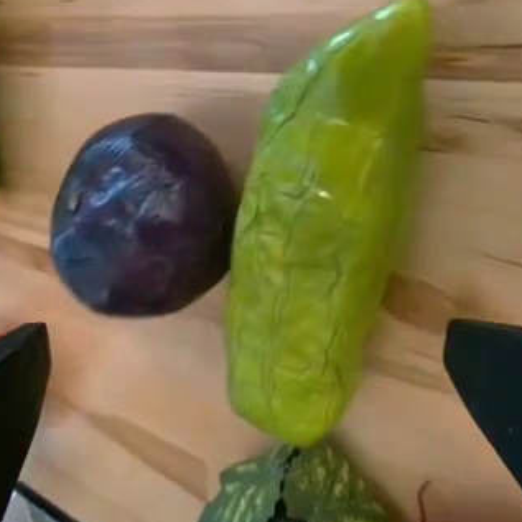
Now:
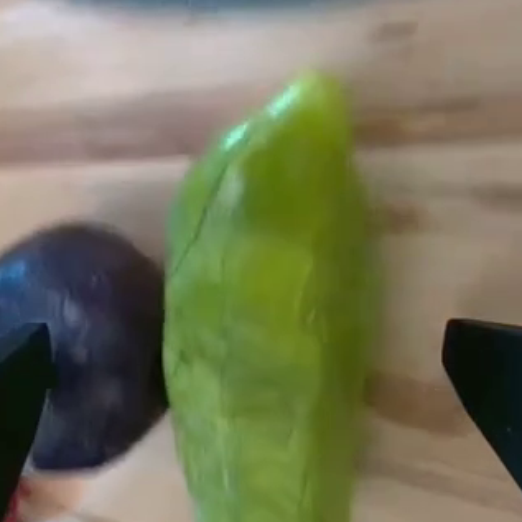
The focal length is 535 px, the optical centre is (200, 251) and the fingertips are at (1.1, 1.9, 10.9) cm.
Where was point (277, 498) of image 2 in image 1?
[308, 346]
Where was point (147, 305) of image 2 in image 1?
[221, 190]
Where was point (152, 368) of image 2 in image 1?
[218, 237]
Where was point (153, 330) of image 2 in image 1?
[225, 206]
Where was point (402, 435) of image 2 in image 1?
[406, 332]
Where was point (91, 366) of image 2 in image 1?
[174, 223]
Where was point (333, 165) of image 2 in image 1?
[414, 70]
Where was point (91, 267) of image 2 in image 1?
[184, 144]
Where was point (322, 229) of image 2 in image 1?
[395, 121]
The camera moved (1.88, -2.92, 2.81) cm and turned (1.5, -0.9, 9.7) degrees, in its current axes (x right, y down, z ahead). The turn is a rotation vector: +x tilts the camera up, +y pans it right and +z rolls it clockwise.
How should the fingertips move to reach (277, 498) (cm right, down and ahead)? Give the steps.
Same point in image 1: (308, 346)
Lens distortion: small
Corrected for the turn = (308, 346) rotated by (-1.5, 0.9, -9.7) degrees = (333, 340)
Parallax in y = 340 - 498 = -158 px
Pixels from centre = 340 - 251 = 89 px
Depth = (focal length · move down - pixels from centre · move ahead) / parallax = (535 · (-2.92) - 89 · 2.81) / (-158) = (-1562.2 - 250.09) / (-158) = -1812.29 / (-158) = 11.5 cm
Right of the camera = (x - centre x) · depth / focal length = (277 - 200) · 11.5 / 535 = 1.7 cm
Down from the camera = (y - centre y) · depth / focal length = (498 - 251) · 11.5 / 535 = 5.3 cm
From the fingertips = (right, down, depth) - fingertips = (1.7, 5.3, 11.5) - (1.1, 1.9, 10.9) = (0.6, 3.4, 0.6) cm
Between the fingers? no
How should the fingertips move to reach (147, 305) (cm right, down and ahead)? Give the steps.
Same point in image 1: (221, 190)
Lens distortion: small
Corrected for the turn = (221, 190) rotated by (-1.5, 0.9, -9.7) degrees = (220, 201)
Parallax in y = 201 - 305 = -104 px
Pixels from centre = 201 - 251 = -50 px
Depth = (focal length · move down - pixels from centre · move ahead) / parallax = (535 · (-2.92) - (-50) · 2.81) / (-104) = (-1562.2 - (-140.5)) / (-104) = -1421.7 / (-104) = 13.7 cm
Right of the camera = (x - centre x) · depth / focal length = (147 - 200) · 13.7 / 535 = -1.4 cm
Down from the camera = (y - centre y) · depth / focal length = (305 - 251) · 13.7 / 535 = 1.4 cm
From the fingertips = (right, down, depth) - fingertips = (-1.4, 1.4, 13.7) - (1.1, 1.9, 10.9) = (-2.5, -0.5, 2.8) cm
Between the fingers? no
